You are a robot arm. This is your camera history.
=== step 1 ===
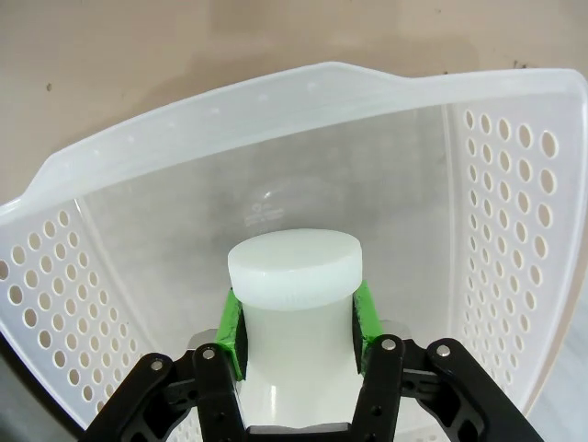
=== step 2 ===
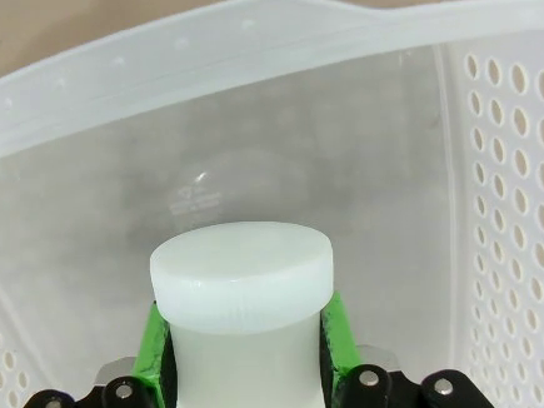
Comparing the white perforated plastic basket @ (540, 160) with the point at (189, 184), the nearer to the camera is the white perforated plastic basket @ (540, 160).
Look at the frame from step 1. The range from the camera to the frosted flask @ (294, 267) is twelve centimetres.
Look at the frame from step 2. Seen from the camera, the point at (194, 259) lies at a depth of thirteen centimetres.
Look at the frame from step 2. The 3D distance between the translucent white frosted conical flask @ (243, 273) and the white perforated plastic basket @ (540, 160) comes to nine centimetres.
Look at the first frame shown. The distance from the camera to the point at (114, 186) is fourteen centimetres.
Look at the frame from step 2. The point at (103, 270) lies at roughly sixteen centimetres from the camera.
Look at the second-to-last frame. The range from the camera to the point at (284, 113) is six centimetres.
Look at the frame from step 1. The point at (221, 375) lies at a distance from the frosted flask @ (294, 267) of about five centimetres.
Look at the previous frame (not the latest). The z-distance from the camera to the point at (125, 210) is fifteen centimetres.
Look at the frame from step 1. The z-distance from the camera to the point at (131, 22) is eleven centimetres.
